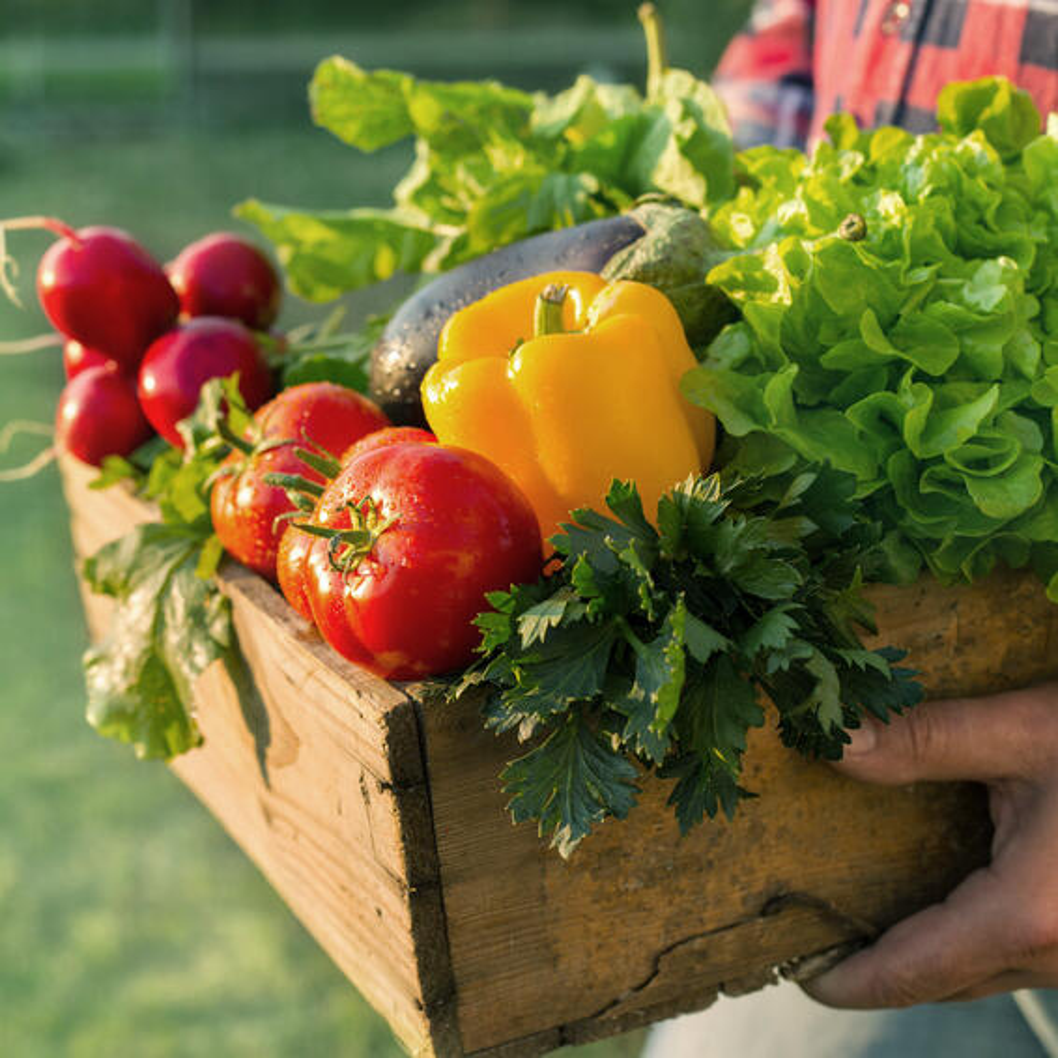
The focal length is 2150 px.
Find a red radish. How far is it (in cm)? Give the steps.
Location: (197, 369)
Edge pixels: (141, 399), (255, 343)
Span in pixels = sqrt((255 - 141)^2 + (399 - 343)^2) = 127 px
True span ≈ 4.9 cm
Depth = focal length * true span / span in pixels = 2150 * 4.9 / 127 = 83.0 cm
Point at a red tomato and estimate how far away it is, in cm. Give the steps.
Location: (417, 556)
Edge pixels: (343, 655), (486, 460)
Span in pixels = sqrt((486 - 343)^2 + (655 - 460)^2) = 242 px
True span ≈ 7.1 cm
Depth = focal length * true span / span in pixels = 2150 * 7.1 / 242 = 63.1 cm
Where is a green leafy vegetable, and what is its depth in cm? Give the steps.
Location: (496, 167)
Edge pixels: (238, 212), (728, 126)
Span in pixels = sqrt((728 - 238)^2 + (212 - 126)^2) = 497 px
True span ≈ 20.1 cm
Depth = focal length * true span / span in pixels = 2150 * 20.1 / 497 = 87.0 cm
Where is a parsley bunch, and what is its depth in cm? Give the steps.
Location: (683, 645)
Edge pixels: (500, 731), (877, 544)
Span in pixels = sqrt((877 - 500)^2 + (731 - 544)^2) = 421 px
True span ≈ 11.9 cm
Depth = focal length * true span / span in pixels = 2150 * 11.9 / 421 = 60.8 cm
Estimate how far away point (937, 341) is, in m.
0.66
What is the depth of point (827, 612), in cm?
62.3
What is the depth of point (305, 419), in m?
0.72
